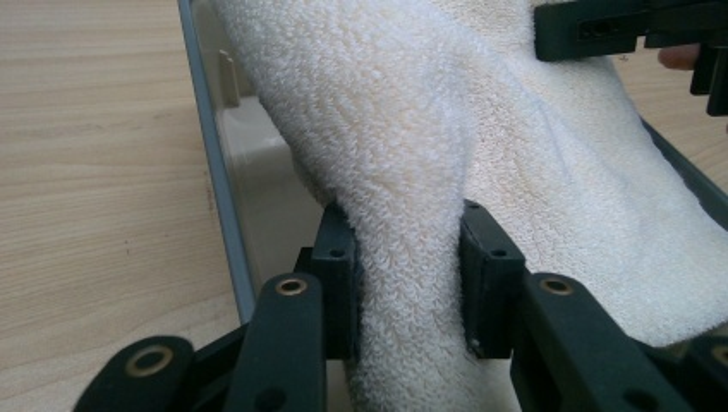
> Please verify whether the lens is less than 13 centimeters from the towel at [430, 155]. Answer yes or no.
Yes.
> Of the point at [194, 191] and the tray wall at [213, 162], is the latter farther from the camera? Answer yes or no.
No.
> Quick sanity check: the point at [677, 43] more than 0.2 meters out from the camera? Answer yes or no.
No.
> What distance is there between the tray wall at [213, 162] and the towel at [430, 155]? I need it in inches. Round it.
3
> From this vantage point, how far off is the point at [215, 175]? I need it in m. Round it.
0.12
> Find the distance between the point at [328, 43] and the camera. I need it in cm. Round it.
9
